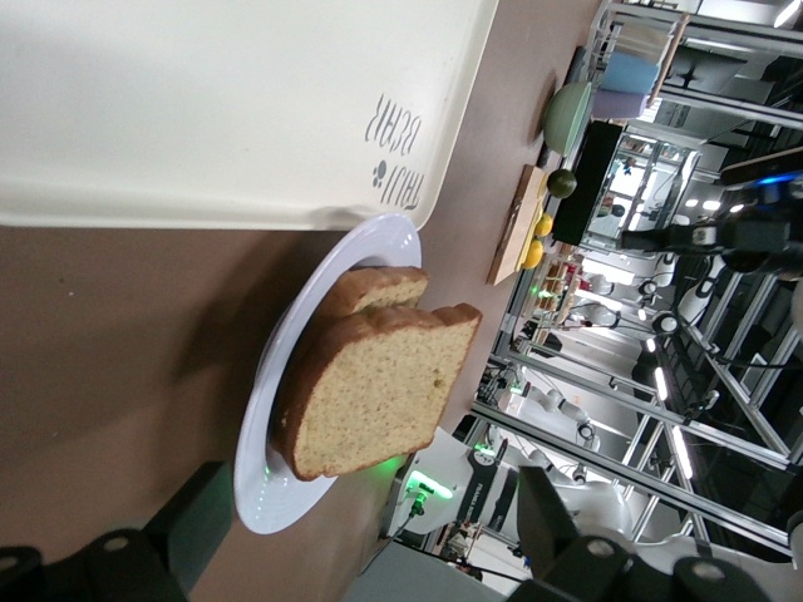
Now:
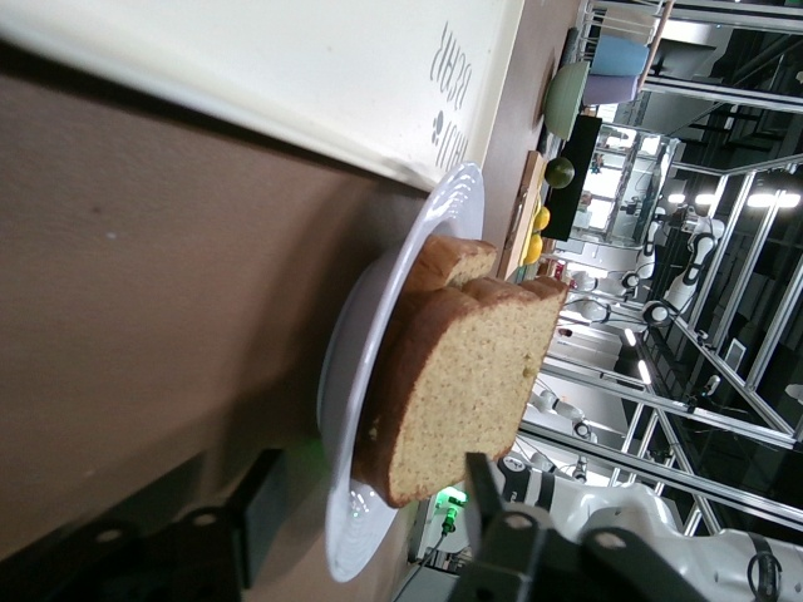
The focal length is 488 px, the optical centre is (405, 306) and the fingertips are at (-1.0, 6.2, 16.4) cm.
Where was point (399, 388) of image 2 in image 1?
[302, 390]
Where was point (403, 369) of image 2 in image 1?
[306, 377]
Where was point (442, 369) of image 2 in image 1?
[340, 378]
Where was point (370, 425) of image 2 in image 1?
[281, 416]
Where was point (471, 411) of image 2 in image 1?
[375, 412]
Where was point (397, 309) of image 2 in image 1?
[307, 330]
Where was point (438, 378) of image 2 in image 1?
[336, 385]
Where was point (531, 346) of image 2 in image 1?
[440, 362]
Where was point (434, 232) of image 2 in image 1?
[352, 269]
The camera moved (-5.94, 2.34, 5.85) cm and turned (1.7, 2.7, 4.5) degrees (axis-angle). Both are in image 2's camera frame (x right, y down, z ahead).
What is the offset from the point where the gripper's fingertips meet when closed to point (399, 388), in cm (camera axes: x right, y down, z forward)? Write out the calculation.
In image 1: (302, 390)
Lens distortion: small
Corrected for the turn = (302, 390) rotated by (-1.7, -2.7, -4.5) degrees = (285, 415)
Shift in x = 285 - 399 = -114 px
Pixels from centre = 285 - 405 = -120 px
Depth = (focal length * move right - pixels from centre * move ahead) / shift = (488 * (-5.94) - (-120) * 5.85) / (-114) = (-2898.72 - (-702)) / (-114) = -2196.72 / (-114) = 19.3 cm
Right of the camera = (x - centre x) * depth / focal length = (399 - 405) * 19.3 / 488 = -0.2 cm
Down from the camera = (y - centre y) * depth / focal length = (388 - 306) * 19.3 / 488 = 3.2 cm
From the fingertips = (right, down, depth) - fingertips = (-0.2, 3.2, 19.3) - (-1.0, 6.2, 16.4) = (0.8, -3.0, 2.9) cm
Between the fingers? no
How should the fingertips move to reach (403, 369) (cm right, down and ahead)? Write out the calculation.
In image 1: (306, 377)
Lens distortion: small
Corrected for the turn = (306, 377) rotated by (-1.7, -2.7, -4.5) degrees = (288, 401)
Shift in x = 288 - 403 = -115 px
Pixels from centre = 288 - 405 = -117 px
Depth = (focal length * move right - pixels from centre * move ahead) / shift = (488 * (-5.94) - (-117) * 5.85) / (-115) = (-2898.72 - (-684.45)) / (-115) = -2214.27 / (-115) = 19.3 cm
Right of the camera = (x - centre x) * depth / focal length = (403 - 405) * 19.3 / 488 = -0.1 cm
Down from the camera = (y - centre y) * depth / focal length = (369 - 306) * 19.3 / 488 = 2.5 cm
From the fingertips = (right, down, depth) - fingertips = (-0.1, 2.5, 19.3) - (-1.0, 6.2, 16.4) = (0.9, -3.7, 2.9) cm
Between the fingers? no
